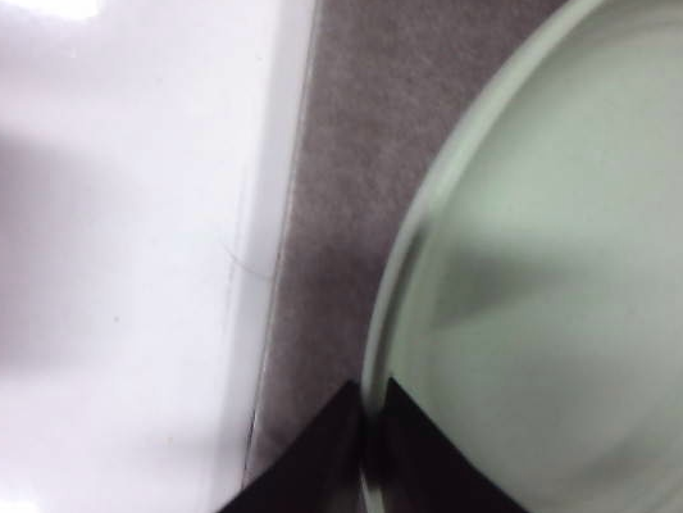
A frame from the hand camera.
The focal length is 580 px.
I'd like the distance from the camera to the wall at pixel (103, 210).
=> Around 20.6 centimeters.
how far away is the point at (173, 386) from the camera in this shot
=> I'd estimate 22.4 centimeters.
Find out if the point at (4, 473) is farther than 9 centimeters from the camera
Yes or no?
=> yes
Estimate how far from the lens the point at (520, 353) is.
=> Around 15.7 centimeters.
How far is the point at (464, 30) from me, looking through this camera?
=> It's roughly 21.6 centimeters from the lens.
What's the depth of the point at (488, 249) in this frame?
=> The depth is 13.5 centimeters.
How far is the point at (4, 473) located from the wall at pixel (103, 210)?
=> approx 10.4 centimeters
